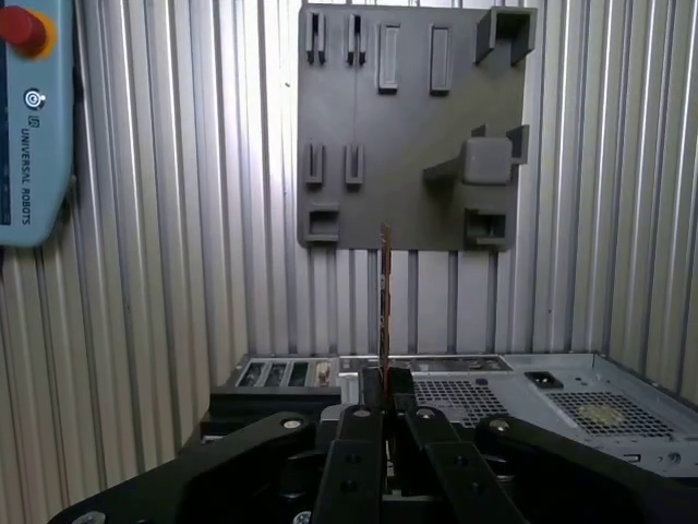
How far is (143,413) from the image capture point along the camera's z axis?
429mm

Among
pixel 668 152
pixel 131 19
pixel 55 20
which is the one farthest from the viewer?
pixel 668 152

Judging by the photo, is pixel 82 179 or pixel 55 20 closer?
pixel 55 20

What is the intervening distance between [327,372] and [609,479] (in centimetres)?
30.3

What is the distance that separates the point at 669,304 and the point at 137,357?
53.1 cm

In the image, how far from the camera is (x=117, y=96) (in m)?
0.390

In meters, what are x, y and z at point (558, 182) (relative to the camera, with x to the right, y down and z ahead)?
(0.201, -0.081, 0.412)

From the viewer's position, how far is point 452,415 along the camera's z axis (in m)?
0.304

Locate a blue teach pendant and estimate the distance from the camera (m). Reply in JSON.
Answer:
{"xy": [32, 121], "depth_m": 0.352}

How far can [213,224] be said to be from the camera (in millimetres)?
407

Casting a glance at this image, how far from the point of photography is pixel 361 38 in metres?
0.363

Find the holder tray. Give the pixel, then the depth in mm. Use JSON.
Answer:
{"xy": [405, 130], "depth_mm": 394}

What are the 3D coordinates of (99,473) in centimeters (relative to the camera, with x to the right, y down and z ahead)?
(-25.6, 21.2, 43.7)

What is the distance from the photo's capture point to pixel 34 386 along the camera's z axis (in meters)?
0.424

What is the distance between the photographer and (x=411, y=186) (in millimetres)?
402

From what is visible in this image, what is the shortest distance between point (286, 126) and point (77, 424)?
0.362 m

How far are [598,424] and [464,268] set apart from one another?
0.172 m

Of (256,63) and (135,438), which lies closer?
(256,63)

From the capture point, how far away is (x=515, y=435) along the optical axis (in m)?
0.110
